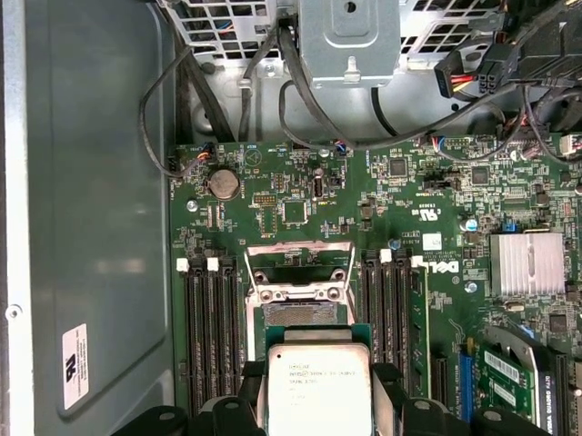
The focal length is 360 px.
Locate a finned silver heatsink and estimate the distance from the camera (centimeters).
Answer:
(526, 263), 24.1 centimeters

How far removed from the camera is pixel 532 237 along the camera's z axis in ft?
0.80

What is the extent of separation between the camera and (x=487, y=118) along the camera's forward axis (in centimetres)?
26.8

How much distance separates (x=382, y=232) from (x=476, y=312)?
8.7 centimetres

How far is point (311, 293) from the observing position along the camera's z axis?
0.812 ft

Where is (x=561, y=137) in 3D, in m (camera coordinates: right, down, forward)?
(0.192, -0.061, 0.252)

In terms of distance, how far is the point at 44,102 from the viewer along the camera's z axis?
13.0 cm

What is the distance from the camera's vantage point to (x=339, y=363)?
145 millimetres

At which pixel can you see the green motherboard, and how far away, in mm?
(400, 208), 254 mm

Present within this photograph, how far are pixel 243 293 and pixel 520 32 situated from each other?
0.719ft

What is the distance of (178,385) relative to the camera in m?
0.25

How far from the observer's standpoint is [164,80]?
0.822 feet

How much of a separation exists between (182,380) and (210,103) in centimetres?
20.1

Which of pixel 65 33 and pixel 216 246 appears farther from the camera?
pixel 216 246

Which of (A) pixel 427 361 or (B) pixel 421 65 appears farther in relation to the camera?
(B) pixel 421 65

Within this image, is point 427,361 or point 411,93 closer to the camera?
point 427,361

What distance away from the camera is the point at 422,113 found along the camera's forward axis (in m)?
0.27

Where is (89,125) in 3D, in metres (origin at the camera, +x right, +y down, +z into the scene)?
(-0.091, -0.044, 0.161)

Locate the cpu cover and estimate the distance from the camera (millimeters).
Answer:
(298, 260), 254 millimeters

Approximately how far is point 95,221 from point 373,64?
151mm
